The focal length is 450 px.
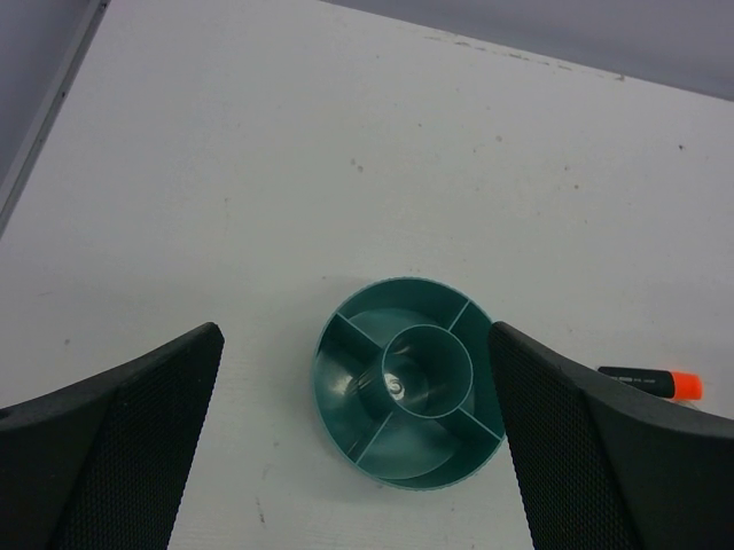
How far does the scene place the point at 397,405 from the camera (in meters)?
0.280

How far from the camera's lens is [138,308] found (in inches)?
15.22

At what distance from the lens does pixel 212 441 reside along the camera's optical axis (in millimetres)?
360

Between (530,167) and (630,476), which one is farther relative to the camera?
(530,167)

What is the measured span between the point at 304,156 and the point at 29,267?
27.1 cm

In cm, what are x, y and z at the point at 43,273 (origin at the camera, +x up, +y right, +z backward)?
(0.4, -28.6, -38.2)

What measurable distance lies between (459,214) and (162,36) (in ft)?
1.276

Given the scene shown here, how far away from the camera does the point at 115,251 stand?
401 mm

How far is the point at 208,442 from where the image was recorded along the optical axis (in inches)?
14.12

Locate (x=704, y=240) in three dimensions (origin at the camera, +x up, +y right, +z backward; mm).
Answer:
(47, 403, -538)

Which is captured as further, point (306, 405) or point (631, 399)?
point (306, 405)

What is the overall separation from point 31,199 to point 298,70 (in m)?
0.303

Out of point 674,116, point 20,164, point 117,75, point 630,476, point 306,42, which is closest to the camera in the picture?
point 630,476

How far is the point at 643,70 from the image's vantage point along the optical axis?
2.103 feet

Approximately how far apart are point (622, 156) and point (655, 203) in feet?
0.238

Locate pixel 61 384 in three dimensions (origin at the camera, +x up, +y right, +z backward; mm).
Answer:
(-85, -251, -354)

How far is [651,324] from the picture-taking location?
48.0cm

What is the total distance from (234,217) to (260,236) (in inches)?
1.29

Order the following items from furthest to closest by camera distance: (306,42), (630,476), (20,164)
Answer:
1. (306,42)
2. (20,164)
3. (630,476)

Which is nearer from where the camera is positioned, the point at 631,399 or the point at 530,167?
the point at 631,399

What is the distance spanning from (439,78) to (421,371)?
0.370 meters

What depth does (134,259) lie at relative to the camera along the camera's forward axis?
401 millimetres

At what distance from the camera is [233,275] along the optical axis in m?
0.413
